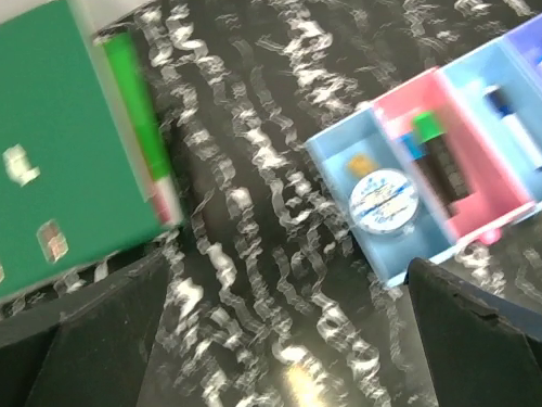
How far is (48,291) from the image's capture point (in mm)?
540

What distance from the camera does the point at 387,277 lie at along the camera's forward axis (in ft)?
1.438

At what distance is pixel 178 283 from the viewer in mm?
504

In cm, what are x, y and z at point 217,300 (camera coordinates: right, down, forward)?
(-6.1, 11.1, 48.8)

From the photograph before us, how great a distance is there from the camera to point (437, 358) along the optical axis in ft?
0.386

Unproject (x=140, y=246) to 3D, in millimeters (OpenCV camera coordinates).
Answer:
(-160, 53, 527)

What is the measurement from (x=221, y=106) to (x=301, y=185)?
0.501 feet

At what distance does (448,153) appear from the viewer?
453 millimetres

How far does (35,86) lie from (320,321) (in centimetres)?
40.4

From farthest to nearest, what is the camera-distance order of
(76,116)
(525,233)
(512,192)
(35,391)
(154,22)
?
(154,22)
(76,116)
(525,233)
(512,192)
(35,391)

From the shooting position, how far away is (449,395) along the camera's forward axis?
0.355ft

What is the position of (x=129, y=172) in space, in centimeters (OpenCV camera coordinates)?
(-14.9, -3.3, 45.4)

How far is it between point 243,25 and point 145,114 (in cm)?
17.9

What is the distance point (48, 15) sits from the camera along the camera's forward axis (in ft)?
1.567

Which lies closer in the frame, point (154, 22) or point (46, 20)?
point (46, 20)

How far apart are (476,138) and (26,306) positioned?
56.1 cm

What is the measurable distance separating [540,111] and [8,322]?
19.08 inches

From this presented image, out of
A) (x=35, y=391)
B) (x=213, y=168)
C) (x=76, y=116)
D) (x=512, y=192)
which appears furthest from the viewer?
(x=213, y=168)

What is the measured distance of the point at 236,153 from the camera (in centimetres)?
53.0

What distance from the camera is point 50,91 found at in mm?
472

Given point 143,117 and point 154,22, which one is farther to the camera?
point 154,22

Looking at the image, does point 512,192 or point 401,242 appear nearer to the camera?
point 512,192

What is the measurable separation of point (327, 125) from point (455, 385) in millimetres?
432
